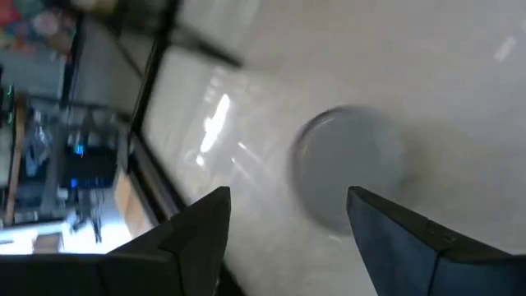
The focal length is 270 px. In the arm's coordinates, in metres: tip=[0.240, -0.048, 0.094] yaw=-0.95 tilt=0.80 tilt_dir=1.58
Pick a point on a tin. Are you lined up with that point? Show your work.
Tin: at (349, 172)
Where the gripper would land, going straight down: (381, 185)
Error right in the picture ≈ -0.025 m
Error up in the picture ≈ 0.010 m
Picture right, in the arm's axes = (cos(yaw), sin(yaw)) = (cos(-0.95), sin(-0.95)) = (0.582, -0.813)
Picture up, in the arm's axes = (-sin(yaw), cos(yaw)) = (0.813, 0.582)
Move = error right · picture right + error up · picture up = -0.025 · (0.582, -0.813) + 0.010 · (0.813, 0.582) = (-0.006, 0.026) m
New position = tip + move = (0.240, -0.048) + (-0.006, 0.026) = (0.234, -0.022) m
Length of the move = √((-0.006)² + 0.026²) = 0.027 m
Lined up (within 0.02 m)? 0.027 ≥ 0.02, so no
